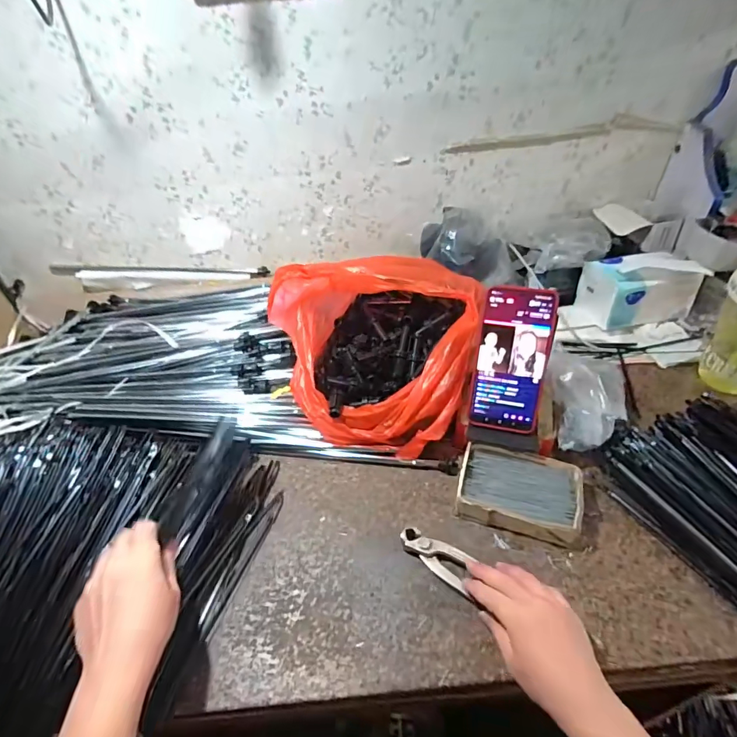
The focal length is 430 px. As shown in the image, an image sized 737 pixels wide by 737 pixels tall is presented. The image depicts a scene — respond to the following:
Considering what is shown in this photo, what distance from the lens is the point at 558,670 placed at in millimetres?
335

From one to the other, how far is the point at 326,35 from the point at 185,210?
34.9 centimetres

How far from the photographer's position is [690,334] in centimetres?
67.7

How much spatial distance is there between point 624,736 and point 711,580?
8.78 inches

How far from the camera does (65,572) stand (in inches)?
17.25

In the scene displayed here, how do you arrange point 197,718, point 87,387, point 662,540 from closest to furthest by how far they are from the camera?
point 197,718 → point 662,540 → point 87,387

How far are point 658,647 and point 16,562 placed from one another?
0.622 metres

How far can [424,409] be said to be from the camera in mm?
517

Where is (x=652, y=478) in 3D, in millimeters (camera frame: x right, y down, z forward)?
(329, 128, 500)

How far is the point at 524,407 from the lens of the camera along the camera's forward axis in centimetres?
49.8

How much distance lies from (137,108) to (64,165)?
0.162 m

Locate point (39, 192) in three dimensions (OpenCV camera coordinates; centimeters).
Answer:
(-53.4, -28.6, 70.1)

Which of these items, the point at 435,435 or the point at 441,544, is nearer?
the point at 441,544

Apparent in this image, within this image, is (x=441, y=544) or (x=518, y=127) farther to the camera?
(x=518, y=127)

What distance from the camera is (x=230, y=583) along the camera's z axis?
1.514ft

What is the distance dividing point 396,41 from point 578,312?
0.495 metres

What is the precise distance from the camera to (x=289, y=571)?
46.8 cm

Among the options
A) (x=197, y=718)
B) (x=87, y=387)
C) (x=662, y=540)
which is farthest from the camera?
(x=87, y=387)

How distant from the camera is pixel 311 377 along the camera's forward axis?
553 millimetres

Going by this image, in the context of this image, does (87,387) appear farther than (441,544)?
Yes

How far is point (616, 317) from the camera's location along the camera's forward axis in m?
0.665

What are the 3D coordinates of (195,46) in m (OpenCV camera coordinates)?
(-0.235, -0.436, 0.585)

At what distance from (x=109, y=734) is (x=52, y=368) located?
0.524 meters
